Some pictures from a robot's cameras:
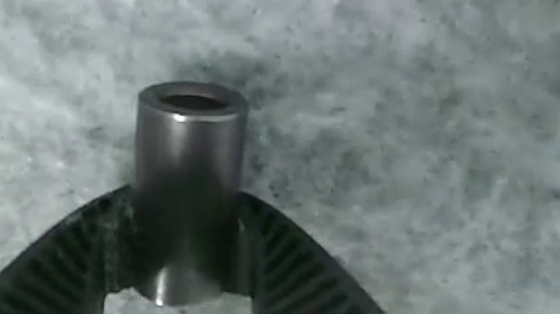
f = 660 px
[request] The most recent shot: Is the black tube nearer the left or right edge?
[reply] left
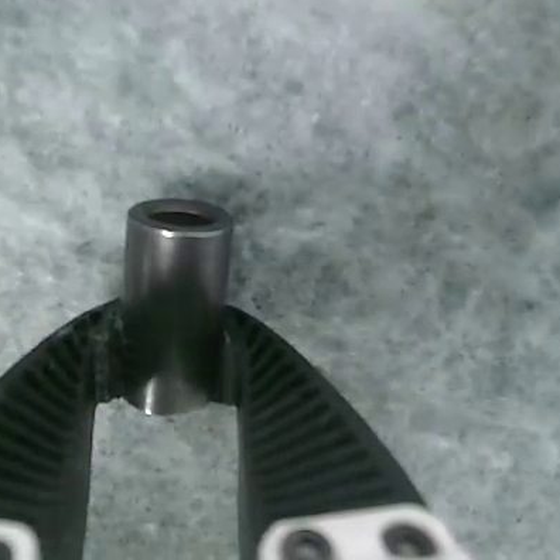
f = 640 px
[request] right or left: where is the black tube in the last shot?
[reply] left
